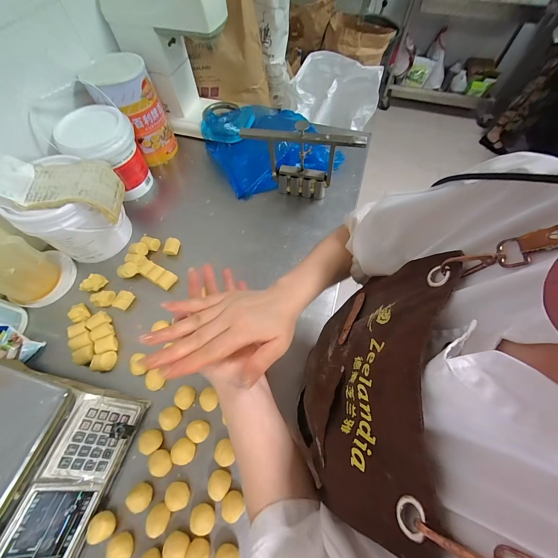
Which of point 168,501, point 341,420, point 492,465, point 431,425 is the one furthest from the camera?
point 168,501

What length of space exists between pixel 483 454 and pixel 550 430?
0.135 feet

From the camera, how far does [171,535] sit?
0.45m

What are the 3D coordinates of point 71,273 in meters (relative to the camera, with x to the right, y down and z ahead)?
(-0.564, -0.016, 0.685)

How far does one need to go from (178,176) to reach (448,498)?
980 millimetres

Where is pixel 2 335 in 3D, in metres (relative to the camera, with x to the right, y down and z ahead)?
(-0.617, 0.125, 0.563)

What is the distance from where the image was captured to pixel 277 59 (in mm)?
1209

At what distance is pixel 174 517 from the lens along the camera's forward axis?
0.47 m

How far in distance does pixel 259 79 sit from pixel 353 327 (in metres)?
1.11

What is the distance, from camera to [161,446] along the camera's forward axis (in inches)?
20.00

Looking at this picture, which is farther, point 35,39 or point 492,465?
point 35,39

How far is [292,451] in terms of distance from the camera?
0.28m

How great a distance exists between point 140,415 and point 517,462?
60.1 cm

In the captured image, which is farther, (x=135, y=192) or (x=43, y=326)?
(x=135, y=192)

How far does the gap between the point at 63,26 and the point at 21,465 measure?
0.98m

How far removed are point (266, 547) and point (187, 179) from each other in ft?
2.99

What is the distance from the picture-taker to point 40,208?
552 mm

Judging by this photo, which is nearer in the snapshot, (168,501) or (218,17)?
(168,501)

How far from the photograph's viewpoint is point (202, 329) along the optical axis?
268mm

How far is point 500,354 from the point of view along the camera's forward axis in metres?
0.15

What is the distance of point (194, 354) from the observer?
254mm

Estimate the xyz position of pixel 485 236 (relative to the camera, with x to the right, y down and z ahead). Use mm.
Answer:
(173, -36, 212)

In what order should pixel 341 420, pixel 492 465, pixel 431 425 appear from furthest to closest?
1. pixel 341 420
2. pixel 431 425
3. pixel 492 465
